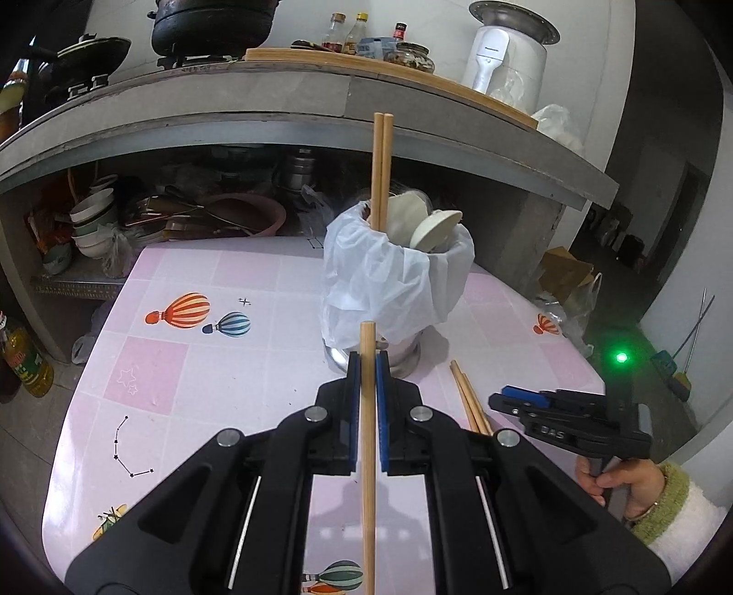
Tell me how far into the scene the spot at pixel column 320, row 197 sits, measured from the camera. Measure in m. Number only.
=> 0.610
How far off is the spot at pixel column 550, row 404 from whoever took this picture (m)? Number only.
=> 0.231
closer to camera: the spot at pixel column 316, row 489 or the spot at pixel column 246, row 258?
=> spot at pixel column 316, row 489
